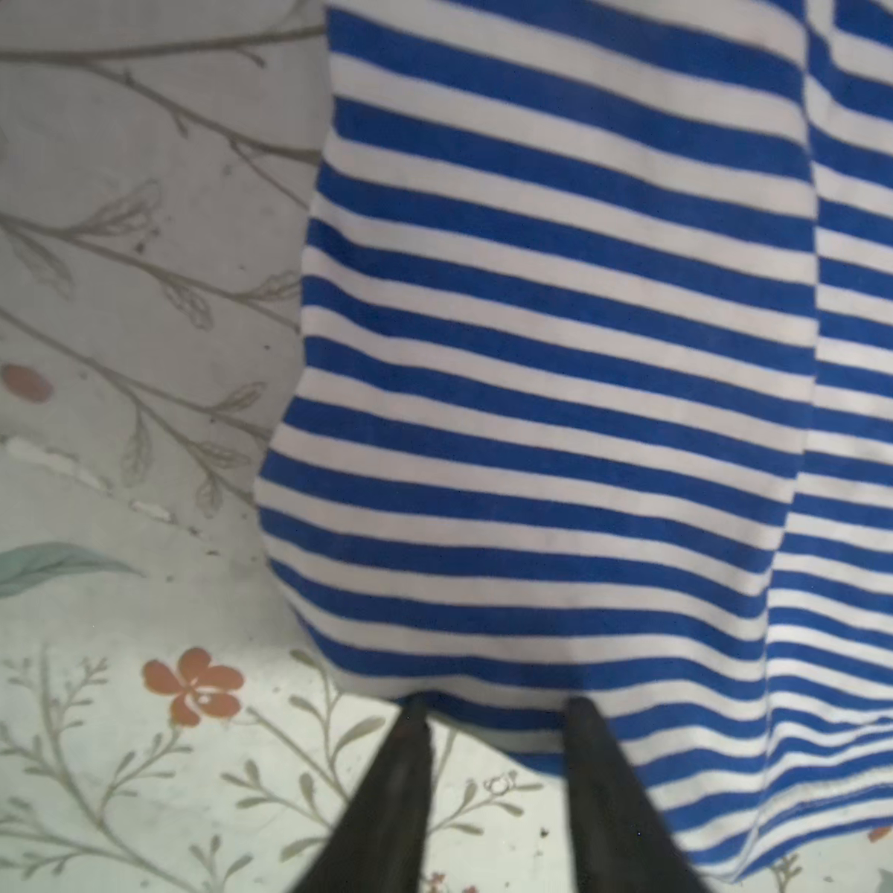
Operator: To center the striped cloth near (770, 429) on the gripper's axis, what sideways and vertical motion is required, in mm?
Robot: 53 to the right; 46 up
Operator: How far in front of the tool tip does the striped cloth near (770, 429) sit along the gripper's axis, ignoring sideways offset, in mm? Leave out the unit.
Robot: 26
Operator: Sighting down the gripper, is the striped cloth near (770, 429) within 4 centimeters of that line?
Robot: Nope
